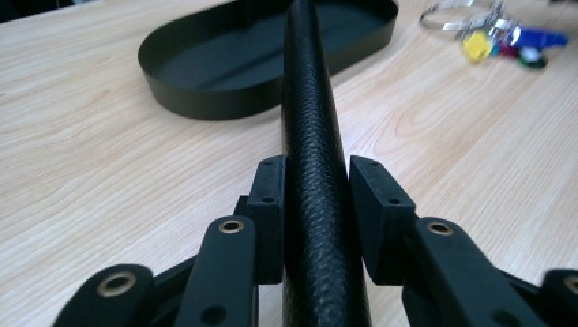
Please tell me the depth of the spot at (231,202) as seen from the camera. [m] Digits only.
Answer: 0.197
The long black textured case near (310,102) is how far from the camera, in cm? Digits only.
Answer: 13.7
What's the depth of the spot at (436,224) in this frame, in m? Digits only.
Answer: 0.071
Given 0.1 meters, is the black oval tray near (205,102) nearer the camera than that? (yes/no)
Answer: No.
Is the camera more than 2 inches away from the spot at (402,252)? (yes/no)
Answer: Yes.
